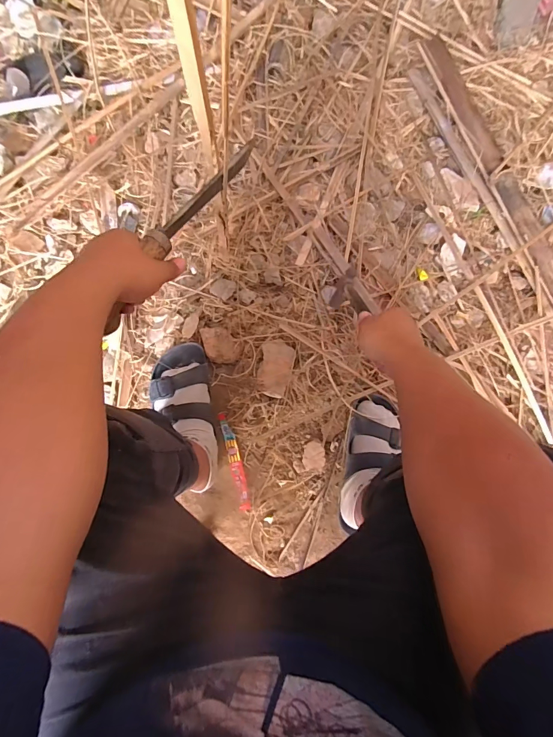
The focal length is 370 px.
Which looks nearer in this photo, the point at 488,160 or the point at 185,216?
the point at 185,216

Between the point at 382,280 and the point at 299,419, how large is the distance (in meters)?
0.319

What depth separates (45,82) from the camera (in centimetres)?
68.6

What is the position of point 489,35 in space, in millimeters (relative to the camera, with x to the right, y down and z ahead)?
(435, -683, 750)

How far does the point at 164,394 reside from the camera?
2.131 feet

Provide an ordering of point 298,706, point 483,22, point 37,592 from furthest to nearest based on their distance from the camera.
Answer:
point 483,22, point 298,706, point 37,592

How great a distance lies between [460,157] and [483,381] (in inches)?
17.93

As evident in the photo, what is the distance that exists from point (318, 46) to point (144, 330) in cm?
66.7

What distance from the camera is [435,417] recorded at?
302 millimetres

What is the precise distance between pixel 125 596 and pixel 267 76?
877 mm

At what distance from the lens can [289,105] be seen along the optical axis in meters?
0.727

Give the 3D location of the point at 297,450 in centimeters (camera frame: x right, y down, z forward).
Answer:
(4.0, 15.9, 71.3)

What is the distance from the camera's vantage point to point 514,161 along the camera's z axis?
2.487 feet

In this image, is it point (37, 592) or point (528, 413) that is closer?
point (37, 592)

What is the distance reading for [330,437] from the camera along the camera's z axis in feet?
2.356

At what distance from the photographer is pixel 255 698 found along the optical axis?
25.4 cm

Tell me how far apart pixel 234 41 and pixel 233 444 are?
2.614ft

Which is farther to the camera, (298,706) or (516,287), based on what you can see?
(516,287)

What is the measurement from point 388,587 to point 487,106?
902 millimetres

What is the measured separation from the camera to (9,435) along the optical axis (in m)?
0.208

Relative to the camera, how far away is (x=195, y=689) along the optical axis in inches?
9.98

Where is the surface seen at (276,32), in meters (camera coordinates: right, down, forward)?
(-0.001, -0.663, 0.723)

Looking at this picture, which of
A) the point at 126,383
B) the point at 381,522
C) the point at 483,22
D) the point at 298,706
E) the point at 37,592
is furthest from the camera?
the point at 483,22
